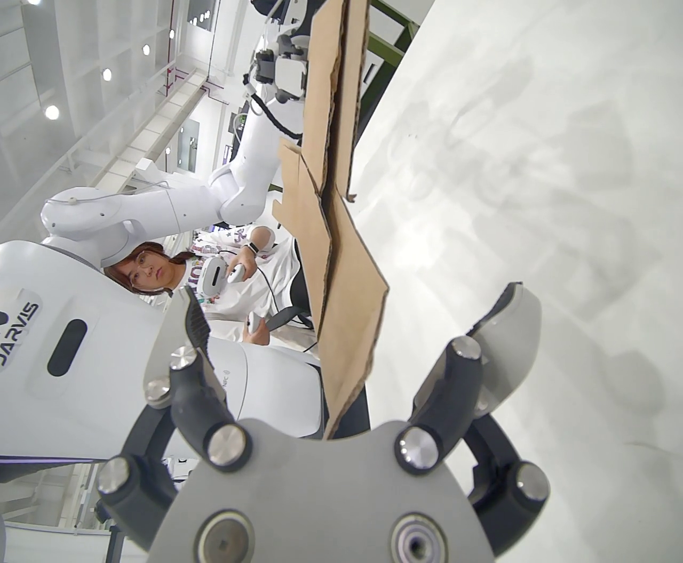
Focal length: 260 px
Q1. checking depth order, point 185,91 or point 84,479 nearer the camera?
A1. Point 84,479.

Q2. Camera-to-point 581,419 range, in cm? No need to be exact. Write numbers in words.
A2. Fifteen centimetres.

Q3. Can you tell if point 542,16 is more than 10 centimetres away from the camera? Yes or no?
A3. Yes.

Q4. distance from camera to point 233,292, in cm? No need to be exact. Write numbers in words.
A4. Ninety-eight centimetres.

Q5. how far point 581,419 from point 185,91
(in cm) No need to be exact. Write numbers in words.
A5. Seven hundred eighty-three centimetres.

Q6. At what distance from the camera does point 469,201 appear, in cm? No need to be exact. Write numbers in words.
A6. Twenty-eight centimetres.

